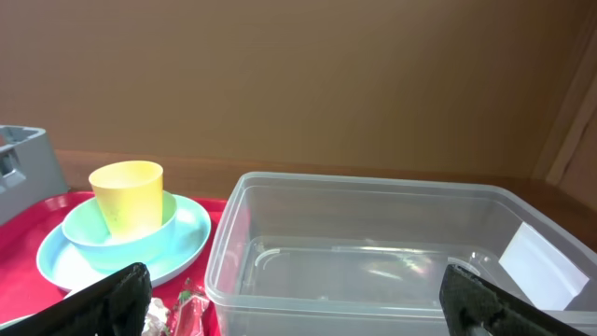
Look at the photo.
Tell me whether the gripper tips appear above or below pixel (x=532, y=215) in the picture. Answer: Below
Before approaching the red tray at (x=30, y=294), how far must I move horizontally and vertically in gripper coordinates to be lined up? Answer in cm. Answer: Left 26.4 centimeters, down 16.7 centimeters
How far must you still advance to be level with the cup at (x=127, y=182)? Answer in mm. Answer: 231 millimeters
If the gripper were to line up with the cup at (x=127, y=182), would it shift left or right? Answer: Left
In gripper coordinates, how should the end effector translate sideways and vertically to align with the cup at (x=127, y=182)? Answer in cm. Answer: Left 19.3 centimeters, down 8.7 centimeters
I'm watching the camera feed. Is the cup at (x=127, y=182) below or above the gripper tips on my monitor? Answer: Above
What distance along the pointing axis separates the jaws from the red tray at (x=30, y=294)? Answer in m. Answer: 0.144 meters
